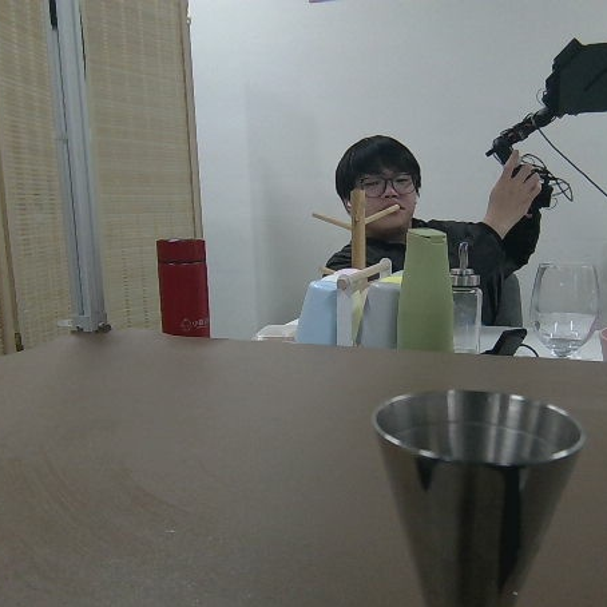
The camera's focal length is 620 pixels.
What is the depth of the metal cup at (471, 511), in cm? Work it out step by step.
Physical span ≈ 3.6 cm
Edges: (406, 529), (563, 486)
Apparent span = √((563 - 406)² + (529 - 486)²) = 163 px
Depth = focal length × physical span / apparent span = 620 × 3.6 / 163 = 13.7 cm
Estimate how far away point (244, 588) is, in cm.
27.5
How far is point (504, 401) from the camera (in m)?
0.157
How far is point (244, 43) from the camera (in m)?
2.626
